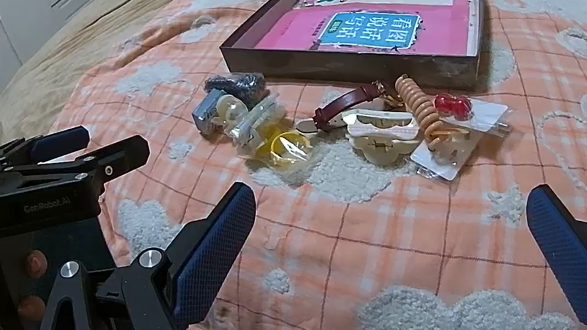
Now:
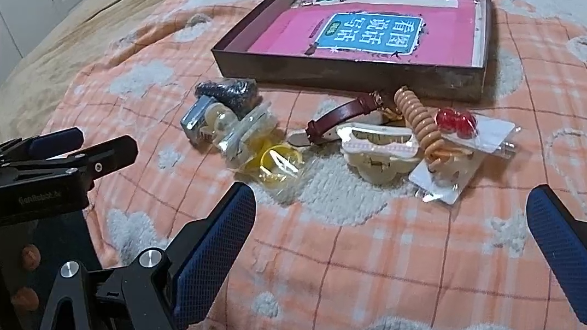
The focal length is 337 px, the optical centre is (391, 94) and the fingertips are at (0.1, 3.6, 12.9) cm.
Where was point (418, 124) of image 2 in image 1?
[418, 108]
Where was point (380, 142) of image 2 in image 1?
[382, 125]
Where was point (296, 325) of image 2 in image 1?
[307, 299]
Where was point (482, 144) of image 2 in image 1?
[477, 124]
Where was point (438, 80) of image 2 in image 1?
[435, 68]
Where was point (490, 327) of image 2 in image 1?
[492, 293]
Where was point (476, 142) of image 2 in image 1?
[472, 122]
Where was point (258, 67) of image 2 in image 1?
[265, 63]
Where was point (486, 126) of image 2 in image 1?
[480, 108]
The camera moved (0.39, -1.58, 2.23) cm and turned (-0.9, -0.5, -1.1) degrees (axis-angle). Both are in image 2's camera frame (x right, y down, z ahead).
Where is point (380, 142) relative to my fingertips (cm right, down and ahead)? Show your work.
Same point in image 1: (382, 125)
Lens distortion: small
Without the rotation = (382, 125) rotated by (0.9, 0.5, 1.1) degrees = (384, 120)
Shift in y = 120 − 142 = -22 px
Pixels from centre = 120 − 94 = 26 px
Depth = (focal length × move down − pixels from centre × move ahead) / shift = (337 × (-1.58) − 26 × 2.23) / (-22) = (-532.46 − 57.98) / (-22) = -590.44 / (-22) = 26.8 cm
Right of the camera = (x − centre x) × depth / focal length = (380 − 391) × 26.8 / 337 = -0.9 cm
Down from the camera = (y − centre y) × depth / focal length = (142 − 94) × 26.8 / 337 = 3.8 cm
From the fingertips = (right, down, depth) − fingertips = (-0.9, 3.8, 26.8) − (0.1, 3.6, 12.9) = (-1.0, 0.2, 13.9) cm
Would closing now pinch that exact spot? no
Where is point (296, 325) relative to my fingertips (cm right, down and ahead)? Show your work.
Same point in image 1: (307, 299)
Lens distortion: too large to triangulate
Depth by eye ≈ 18.3 cm
Right of the camera ≈ -6.5 cm
Down from the camera ≈ 15.8 cm
From the fingertips = (right, down, depth) − fingertips = (-6.5, 15.8, 18.3) − (0.1, 3.6, 12.9) = (-6.6, 12.2, 5.4) cm
Would closing now pinch that exact spot? no
